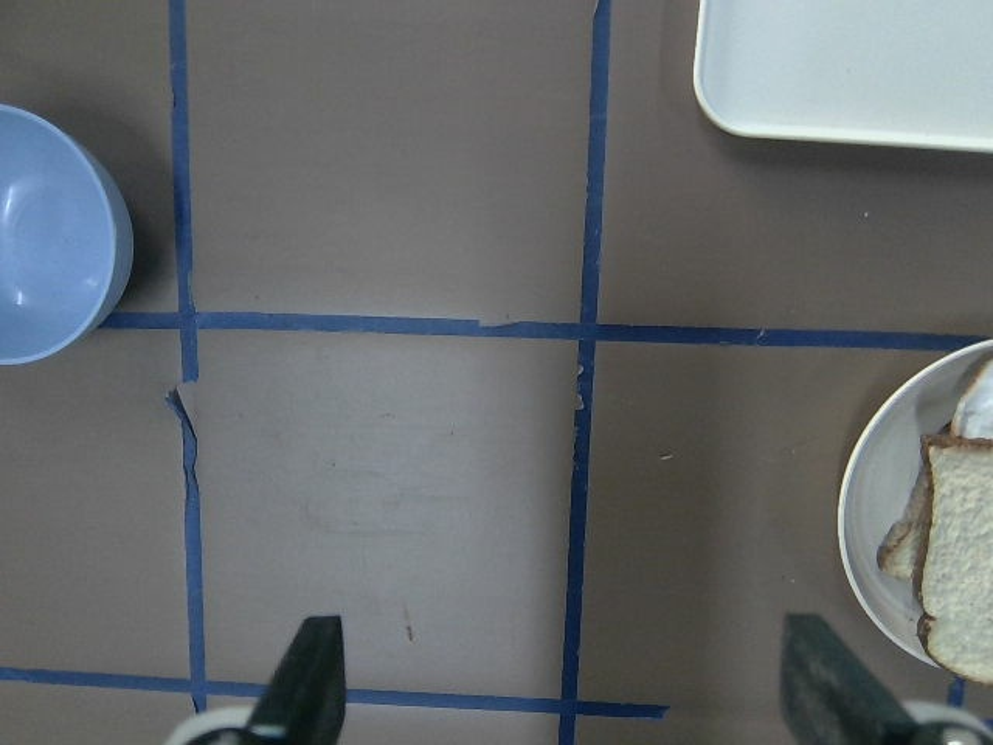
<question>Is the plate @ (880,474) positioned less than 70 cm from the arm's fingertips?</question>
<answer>yep</answer>
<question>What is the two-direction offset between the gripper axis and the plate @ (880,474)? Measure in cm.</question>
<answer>21.0 cm right and 3.1 cm down</answer>
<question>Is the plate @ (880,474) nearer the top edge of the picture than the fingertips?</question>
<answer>yep</answer>
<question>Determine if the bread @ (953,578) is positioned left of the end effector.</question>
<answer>nope</answer>
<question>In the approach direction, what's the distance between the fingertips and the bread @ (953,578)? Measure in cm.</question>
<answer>24.2 cm</answer>
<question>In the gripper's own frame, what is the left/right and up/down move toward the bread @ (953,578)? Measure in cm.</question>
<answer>24.4 cm right and 8.6 cm down</answer>
